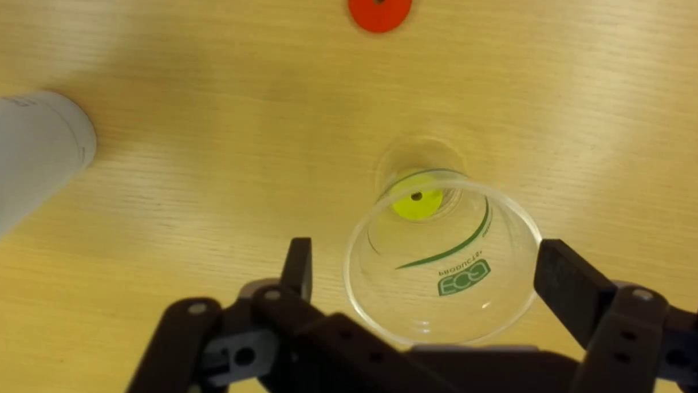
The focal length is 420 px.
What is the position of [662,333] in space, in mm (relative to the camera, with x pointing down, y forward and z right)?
(30, 93, 69)

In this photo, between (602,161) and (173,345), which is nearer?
(173,345)

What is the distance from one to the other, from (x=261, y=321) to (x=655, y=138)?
0.944 ft

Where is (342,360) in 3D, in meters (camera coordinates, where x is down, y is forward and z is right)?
(0.032, 0.083, -0.001)

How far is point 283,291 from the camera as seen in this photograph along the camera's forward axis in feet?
0.379

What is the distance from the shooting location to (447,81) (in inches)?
10.56

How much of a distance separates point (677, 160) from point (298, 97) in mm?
256

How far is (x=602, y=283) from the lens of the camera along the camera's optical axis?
4.92 inches

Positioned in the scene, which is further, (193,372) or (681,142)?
(681,142)

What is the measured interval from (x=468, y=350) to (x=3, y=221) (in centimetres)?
23.7

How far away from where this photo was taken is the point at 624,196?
29.5 centimetres

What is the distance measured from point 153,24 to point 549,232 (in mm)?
308

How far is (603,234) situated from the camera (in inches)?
12.17

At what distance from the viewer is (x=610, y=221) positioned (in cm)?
30.4

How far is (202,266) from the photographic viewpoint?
0.345 metres

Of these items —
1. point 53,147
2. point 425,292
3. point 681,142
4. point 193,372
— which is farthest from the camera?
point 425,292

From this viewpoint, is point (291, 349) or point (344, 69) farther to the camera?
point (344, 69)

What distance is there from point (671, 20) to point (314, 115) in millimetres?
219

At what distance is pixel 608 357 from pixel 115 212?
1.113 feet

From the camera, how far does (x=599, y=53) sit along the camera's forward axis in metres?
0.256

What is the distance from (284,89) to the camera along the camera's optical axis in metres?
0.277

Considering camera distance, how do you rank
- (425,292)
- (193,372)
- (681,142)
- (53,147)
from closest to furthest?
(193,372), (53,147), (681,142), (425,292)

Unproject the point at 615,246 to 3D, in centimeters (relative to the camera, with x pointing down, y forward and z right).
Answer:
(3.7, 31.3, 19.8)
